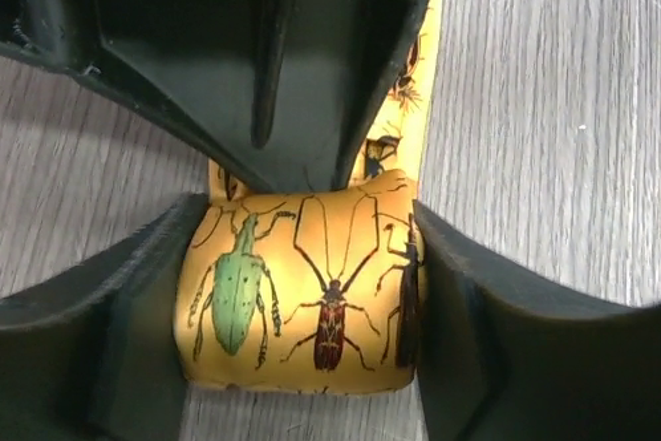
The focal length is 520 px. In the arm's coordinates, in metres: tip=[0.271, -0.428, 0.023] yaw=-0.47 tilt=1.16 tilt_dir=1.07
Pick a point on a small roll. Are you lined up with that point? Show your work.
Small roll: at (303, 286)
Where the gripper would land, going straight down: (302, 210)
Gap right in the picture ≈ -0.002 m
Gap up in the picture ≈ -0.022 m
Picture right, in the arm's axes = (cos(yaw), sin(yaw)) = (cos(-0.47), sin(-0.47)) = (0.892, -0.453)
Picture up, in the arm's axes = (-sin(yaw), cos(yaw)) = (0.453, 0.892)
Move = gap right × picture right + gap up × picture up = -0.002 × (0.892, -0.453) + (-0.022) × (0.453, 0.892) = (-0.012, -0.019) m
New position = tip + move = (0.271, -0.428) + (-0.012, -0.019) = (0.259, -0.447) m
Length of the move = √((-0.012)² + (-0.019)²) = 0.022 m
Lined up (within 0.02 m)? 0.022 ≥ 0.02, so no
